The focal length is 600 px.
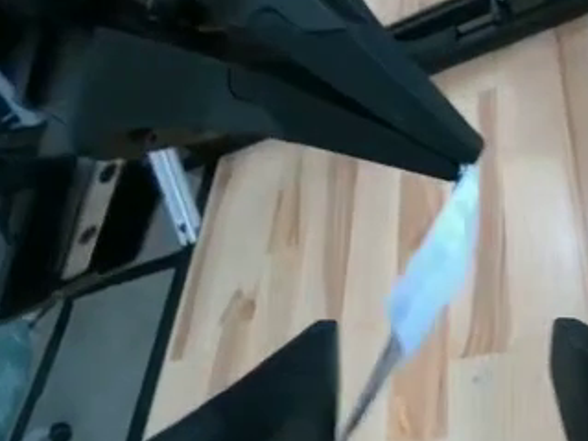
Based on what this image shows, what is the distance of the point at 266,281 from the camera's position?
1.732 feet

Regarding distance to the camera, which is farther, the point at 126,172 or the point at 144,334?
the point at 144,334

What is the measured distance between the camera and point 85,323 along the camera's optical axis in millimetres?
2357

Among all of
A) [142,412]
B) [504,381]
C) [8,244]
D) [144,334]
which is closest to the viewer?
[8,244]

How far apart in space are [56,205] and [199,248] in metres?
0.452

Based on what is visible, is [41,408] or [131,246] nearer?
[131,246]

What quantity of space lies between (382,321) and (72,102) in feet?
1.058

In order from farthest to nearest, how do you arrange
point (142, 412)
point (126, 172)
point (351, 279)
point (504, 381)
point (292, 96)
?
point (142, 412)
point (351, 279)
point (504, 381)
point (126, 172)
point (292, 96)

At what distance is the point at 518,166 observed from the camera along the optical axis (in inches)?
16.68

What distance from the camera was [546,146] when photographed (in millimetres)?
417

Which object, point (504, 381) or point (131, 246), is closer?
point (131, 246)

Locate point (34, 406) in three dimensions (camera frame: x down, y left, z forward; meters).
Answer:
(0.654, 0.891, 2.249)

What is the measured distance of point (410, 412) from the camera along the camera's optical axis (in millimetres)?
371

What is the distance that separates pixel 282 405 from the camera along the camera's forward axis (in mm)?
73

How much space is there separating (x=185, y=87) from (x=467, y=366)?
0.953 feet

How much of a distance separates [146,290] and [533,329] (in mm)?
2003

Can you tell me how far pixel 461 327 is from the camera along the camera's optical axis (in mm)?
381

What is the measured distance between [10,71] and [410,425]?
30.5 centimetres

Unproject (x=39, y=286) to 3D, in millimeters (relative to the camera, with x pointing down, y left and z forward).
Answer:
(18, 65, 169)

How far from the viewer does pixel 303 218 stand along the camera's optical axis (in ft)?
1.786

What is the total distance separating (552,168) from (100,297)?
2203 millimetres

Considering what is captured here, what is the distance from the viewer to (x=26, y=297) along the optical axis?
0.538 feet

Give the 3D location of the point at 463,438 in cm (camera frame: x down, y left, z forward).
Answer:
(12.9, -10.0, 33.9)
